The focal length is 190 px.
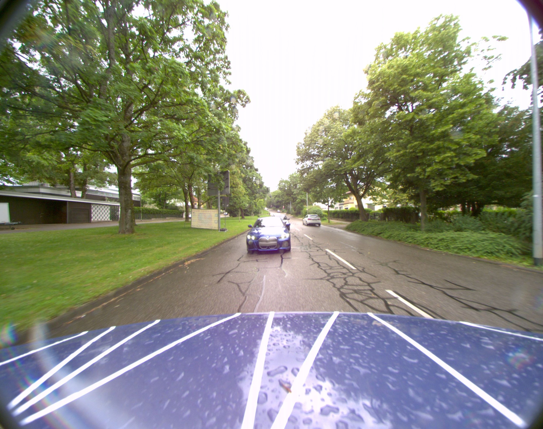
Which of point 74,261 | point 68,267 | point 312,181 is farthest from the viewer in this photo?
point 312,181

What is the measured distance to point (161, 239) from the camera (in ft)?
35.4

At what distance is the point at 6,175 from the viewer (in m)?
23.1

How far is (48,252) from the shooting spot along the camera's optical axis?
7185 millimetres

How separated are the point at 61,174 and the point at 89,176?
4.38m

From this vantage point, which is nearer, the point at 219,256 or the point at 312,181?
the point at 219,256

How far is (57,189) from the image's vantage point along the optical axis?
92.7ft

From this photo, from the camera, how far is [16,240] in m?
9.09

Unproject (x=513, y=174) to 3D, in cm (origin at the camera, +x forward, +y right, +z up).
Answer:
(1067, 1347, 233)

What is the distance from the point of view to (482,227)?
8602mm

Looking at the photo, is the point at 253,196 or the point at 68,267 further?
the point at 253,196

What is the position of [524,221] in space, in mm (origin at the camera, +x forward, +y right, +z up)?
(6191, 8175, -153)

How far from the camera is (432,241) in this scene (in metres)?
8.67

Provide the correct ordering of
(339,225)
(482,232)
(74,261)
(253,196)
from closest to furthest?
(74,261) → (482,232) → (339,225) → (253,196)

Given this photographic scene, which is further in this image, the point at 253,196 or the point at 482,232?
the point at 253,196

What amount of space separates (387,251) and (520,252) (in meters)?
3.84

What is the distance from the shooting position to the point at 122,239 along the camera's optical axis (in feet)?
32.8

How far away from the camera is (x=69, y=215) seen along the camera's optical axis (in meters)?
24.3

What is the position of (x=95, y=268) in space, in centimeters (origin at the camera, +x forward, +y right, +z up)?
(593, -550, -159)

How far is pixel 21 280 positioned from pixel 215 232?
1098 cm

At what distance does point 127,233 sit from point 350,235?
14.8 meters

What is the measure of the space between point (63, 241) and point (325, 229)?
62.3 ft

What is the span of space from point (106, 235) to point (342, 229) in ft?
61.3
